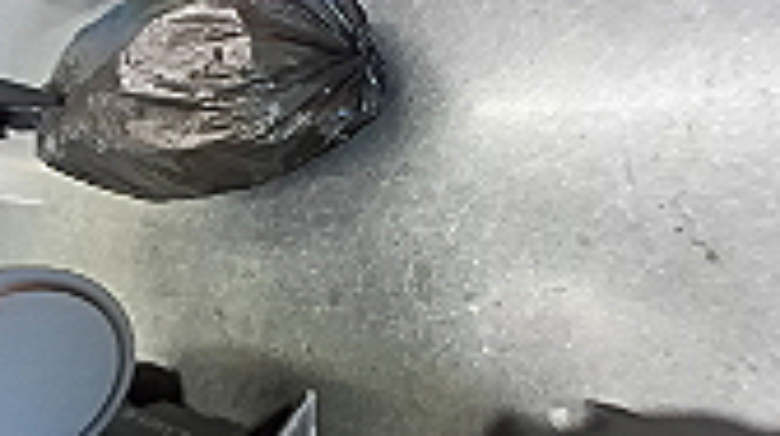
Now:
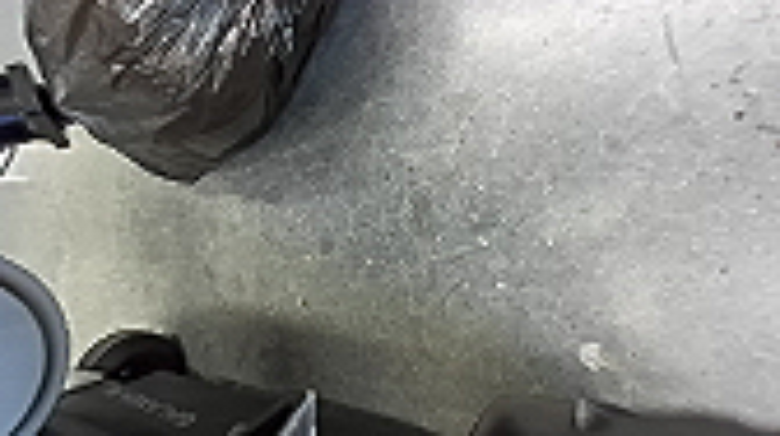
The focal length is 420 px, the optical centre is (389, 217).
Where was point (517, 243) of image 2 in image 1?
[502, 313]
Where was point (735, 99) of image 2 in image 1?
[675, 217]
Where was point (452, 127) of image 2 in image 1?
[454, 210]
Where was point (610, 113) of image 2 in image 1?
[582, 216]
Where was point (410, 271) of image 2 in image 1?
[408, 329]
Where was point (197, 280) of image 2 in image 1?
[206, 317]
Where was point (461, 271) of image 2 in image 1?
[453, 333]
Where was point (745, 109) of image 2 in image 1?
[683, 225]
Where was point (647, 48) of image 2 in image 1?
[611, 170]
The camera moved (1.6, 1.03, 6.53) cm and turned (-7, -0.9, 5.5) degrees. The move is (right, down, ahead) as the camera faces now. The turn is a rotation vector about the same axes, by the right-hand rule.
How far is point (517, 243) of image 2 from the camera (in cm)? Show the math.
In image 1: (502, 313)
Lens distortion: small
Corrected for the turn = (502, 313) rotated by (7, 0.9, -5.5) degrees = (513, 249)
Disparity in y = 249 - 243 = 6 px, too small to triangulate
Depth ≈ 32.8 cm
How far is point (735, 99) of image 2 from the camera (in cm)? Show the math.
In image 1: (675, 217)
Lens distortion: small
Corrected for the turn = (675, 217) rotated by (7, 0.9, -5.5) degrees = (684, 137)
Disparity in x = 684 - 735 = -51 px
Pixels from centre = 684 - 389 = 295 px
Depth = (focal length * move right - pixels from centre * move ahead) / disparity = (420 * 1.6 - 295 * 6.53) / (-51) = (672 - 1926.35) / (-51) = -1254.35 / (-51) = 24.6 cm
